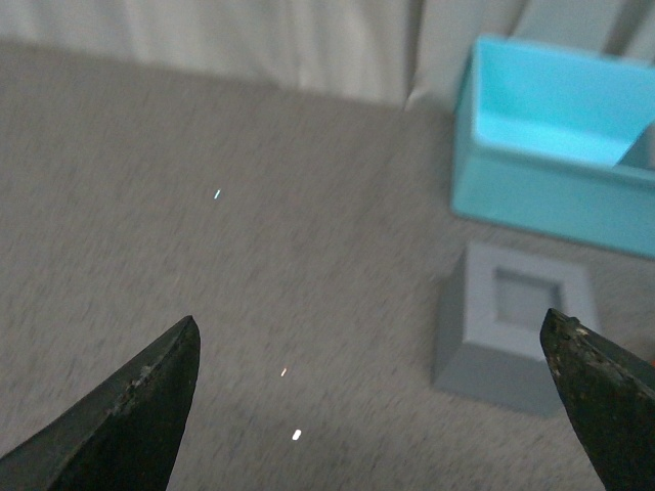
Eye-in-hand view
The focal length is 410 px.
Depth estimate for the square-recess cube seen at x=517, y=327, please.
279mm
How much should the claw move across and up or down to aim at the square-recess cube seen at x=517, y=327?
Right 120mm, down 118mm
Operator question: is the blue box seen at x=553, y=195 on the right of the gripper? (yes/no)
Yes
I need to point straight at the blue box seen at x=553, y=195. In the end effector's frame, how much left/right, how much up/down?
Right 208mm, down 82mm
